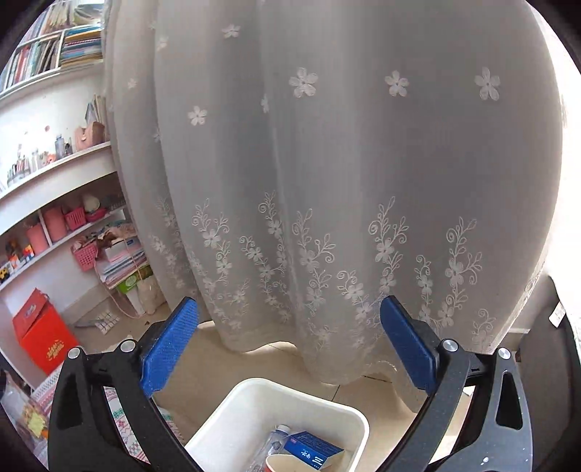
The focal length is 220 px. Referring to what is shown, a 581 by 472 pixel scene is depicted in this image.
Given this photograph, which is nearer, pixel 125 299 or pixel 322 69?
pixel 322 69

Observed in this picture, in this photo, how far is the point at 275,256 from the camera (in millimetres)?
497

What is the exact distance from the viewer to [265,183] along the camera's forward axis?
41.9 cm

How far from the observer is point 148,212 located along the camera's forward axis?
55.1 cm

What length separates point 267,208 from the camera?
445mm

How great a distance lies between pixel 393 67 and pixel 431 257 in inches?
11.24

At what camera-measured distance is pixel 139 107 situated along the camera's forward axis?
421mm

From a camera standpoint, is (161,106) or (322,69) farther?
(161,106)

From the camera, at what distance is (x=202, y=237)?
1.447 ft

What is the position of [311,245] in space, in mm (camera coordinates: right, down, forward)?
(28, 12, 320)

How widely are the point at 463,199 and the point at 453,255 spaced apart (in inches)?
3.13

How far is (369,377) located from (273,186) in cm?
56.7

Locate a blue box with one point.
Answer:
[312, 453]

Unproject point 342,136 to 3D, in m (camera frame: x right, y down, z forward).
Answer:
(0.063, -0.123, 0.249)

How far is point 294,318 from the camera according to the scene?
0.55 metres

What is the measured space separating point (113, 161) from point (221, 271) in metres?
0.64

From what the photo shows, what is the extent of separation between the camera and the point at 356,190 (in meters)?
0.28

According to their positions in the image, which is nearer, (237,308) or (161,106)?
(161,106)
